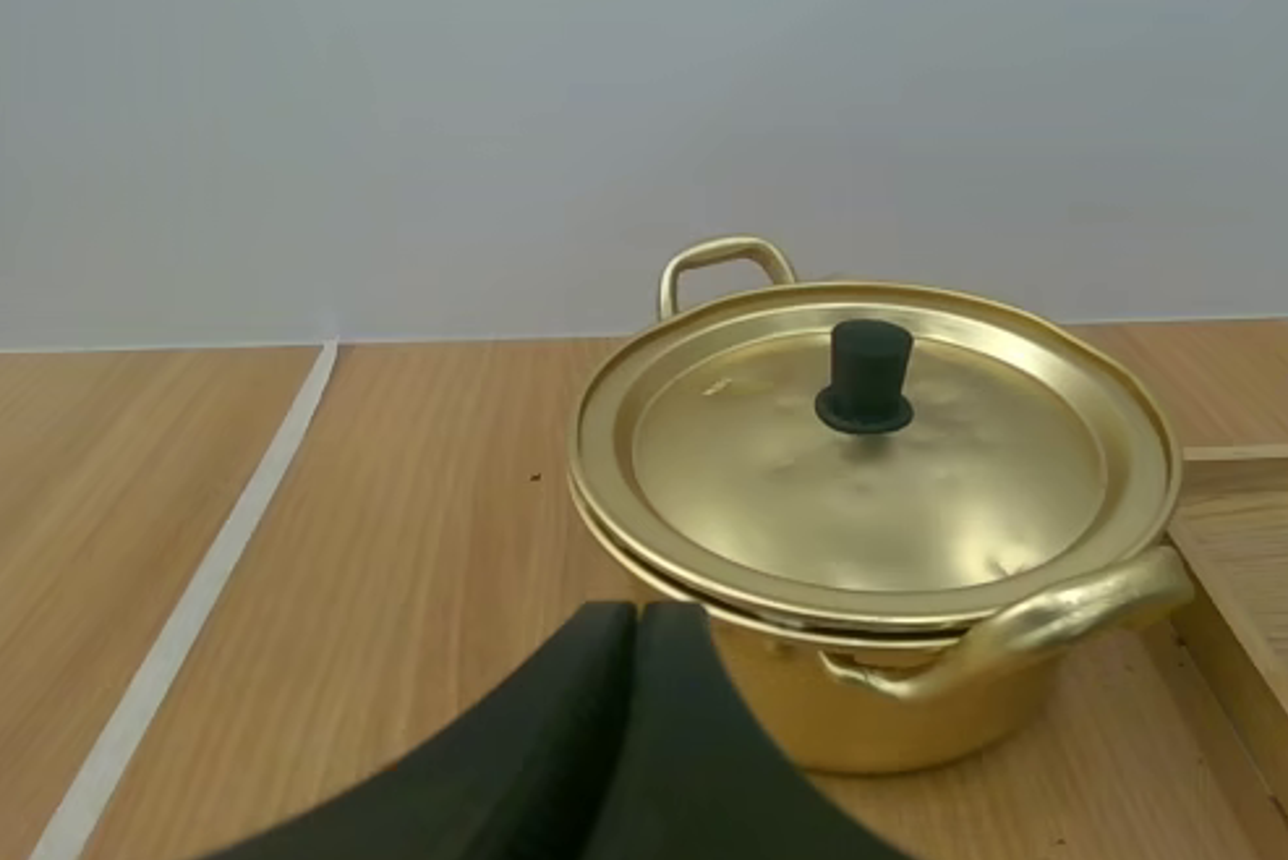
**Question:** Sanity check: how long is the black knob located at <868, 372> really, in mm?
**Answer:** approximately 31 millimeters

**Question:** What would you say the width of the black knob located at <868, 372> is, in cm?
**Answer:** approximately 2.1 centimeters

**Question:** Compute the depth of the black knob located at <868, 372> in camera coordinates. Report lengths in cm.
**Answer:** approximately 27.3 centimeters

